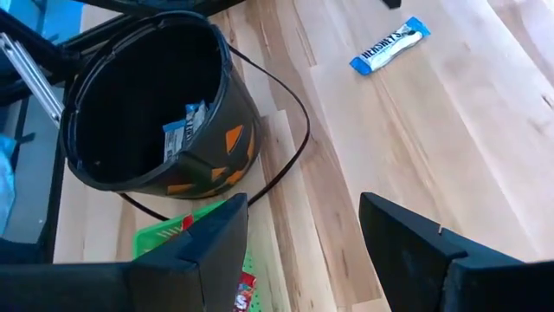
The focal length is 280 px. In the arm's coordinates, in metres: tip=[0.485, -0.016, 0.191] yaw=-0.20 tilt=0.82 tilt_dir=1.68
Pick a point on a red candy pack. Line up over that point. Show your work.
Red candy pack: at (245, 293)
Going straight down, the gripper lands at: (351, 250)
Gap right in the picture: about -0.103 m
Gap up in the picture: about -0.040 m
Picture right, in the arm's axes = (cos(yaw), sin(yaw)) = (cos(-0.20), sin(-0.20)) = (0.980, -0.199)
Picture up, in the arm's axes = (-sin(yaw), cos(yaw)) = (0.199, 0.980)
Move = gap right * picture right + gap up * picture up = -0.103 * (0.980, -0.199) + (-0.040) * (0.199, 0.980) = (-0.109, -0.019) m
Target = tip + move = (0.485, -0.016) + (-0.109, -0.019) = (0.376, -0.035) m
Distance to move = sqrt((-0.109)^2 + (-0.019)^2) = 0.111 m
Lined up already (within 0.02 m)? 0.111 >= 0.02, so no
